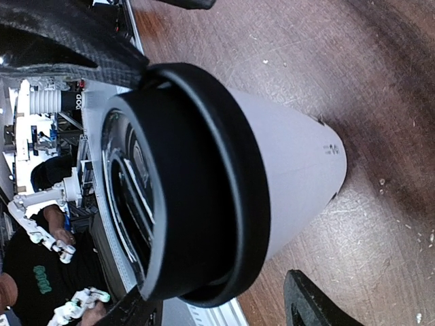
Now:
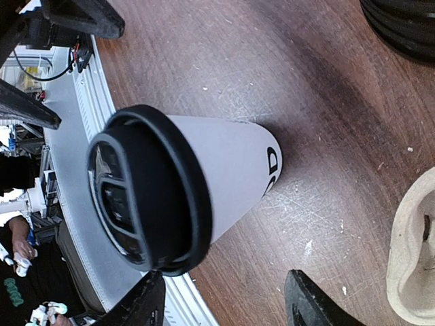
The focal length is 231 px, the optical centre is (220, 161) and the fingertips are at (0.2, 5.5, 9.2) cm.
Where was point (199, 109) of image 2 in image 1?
[258, 86]
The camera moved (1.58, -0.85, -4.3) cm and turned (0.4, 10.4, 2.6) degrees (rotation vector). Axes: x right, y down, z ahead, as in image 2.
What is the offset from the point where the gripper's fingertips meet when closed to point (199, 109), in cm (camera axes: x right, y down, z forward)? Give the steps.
Same point in image 1: (258, 86)
Lens distortion: too large to triangulate
Estimated depth: about 22.2 cm
Right of the camera = (x - centre x) * depth / focal length = (199 - 220) * 22.2 / 231 = -2.0 cm
Down from the camera = (y - centre y) * depth / focal length = (109 - 161) * 22.2 / 231 = -5.0 cm
Offset = (right, down, depth) - fingertips = (-2.0, -5.0, 22.2) - (0.2, 5.5, 9.2) = (-2.2, -10.5, 13.0) cm
Would the fingertips close on that exact spot? no
